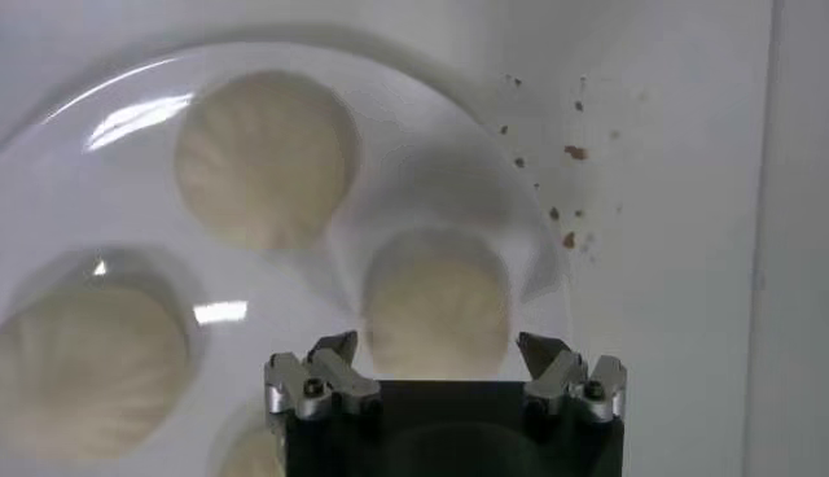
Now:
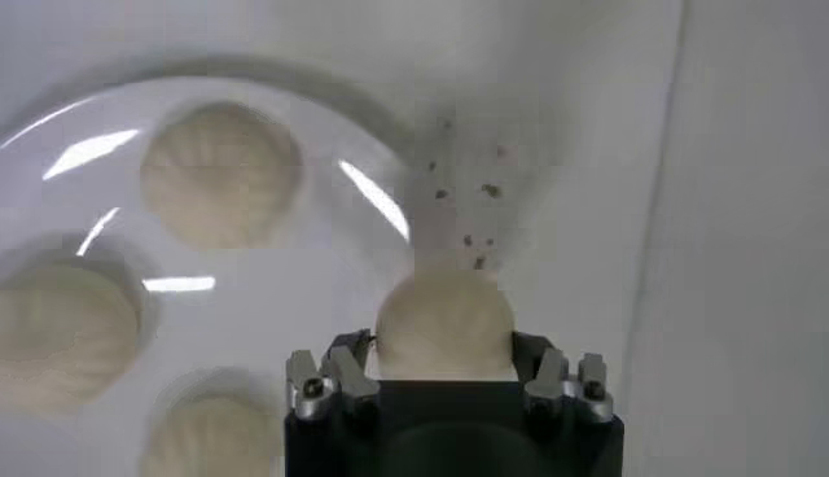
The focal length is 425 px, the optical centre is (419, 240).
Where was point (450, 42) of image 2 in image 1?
out of view
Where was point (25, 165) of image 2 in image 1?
[39, 163]
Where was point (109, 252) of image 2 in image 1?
[150, 264]
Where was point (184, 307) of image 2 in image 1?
[242, 327]
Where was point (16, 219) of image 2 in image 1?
[35, 233]
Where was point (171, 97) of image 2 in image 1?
[205, 65]
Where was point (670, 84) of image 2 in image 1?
out of view
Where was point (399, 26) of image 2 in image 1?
out of view
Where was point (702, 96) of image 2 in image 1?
out of view
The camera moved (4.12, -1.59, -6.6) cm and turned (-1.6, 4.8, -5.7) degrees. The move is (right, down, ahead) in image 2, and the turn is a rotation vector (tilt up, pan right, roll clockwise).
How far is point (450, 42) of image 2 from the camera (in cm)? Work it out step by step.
In image 1: out of view, so can't triangulate
Depth by eye ~ 33.2 cm
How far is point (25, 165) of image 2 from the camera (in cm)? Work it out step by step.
In image 1: (39, 163)
Lens distortion: small
Corrected for the turn = (39, 163) rotated by (1.6, -4.8, 5.7) degrees = (-22, 101)
Parallax in y = 101 - 165 = -64 px
Pixels from centre = 101 - 240 = -139 px
Depth = (focal length * move down - pixels from centre * move ahead) / parallax = (425 * (-1.59) - (-139) * (-6.6)) / (-64) = (-675.75 - 917.4) / (-64) = -1593.15 / (-64) = 24.9 cm
